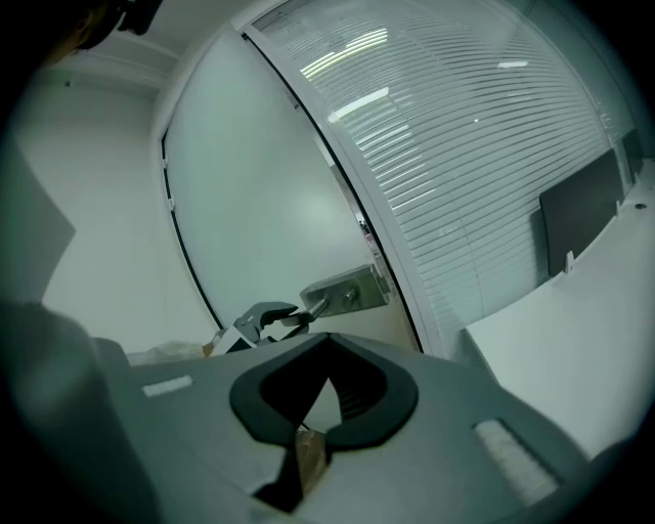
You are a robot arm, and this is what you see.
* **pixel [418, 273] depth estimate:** 33.2 cm
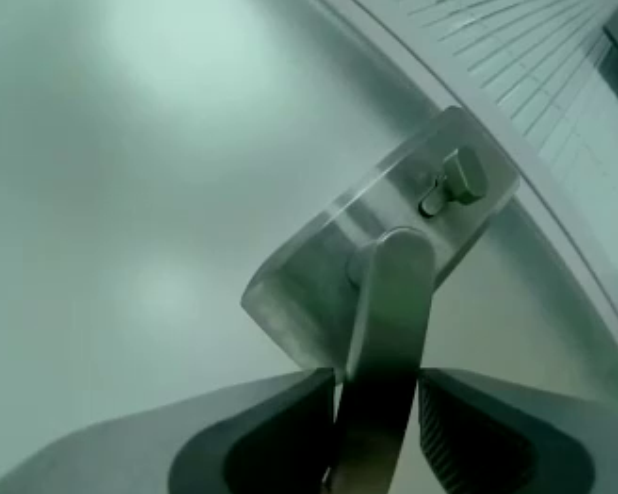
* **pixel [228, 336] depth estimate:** 16.9 cm
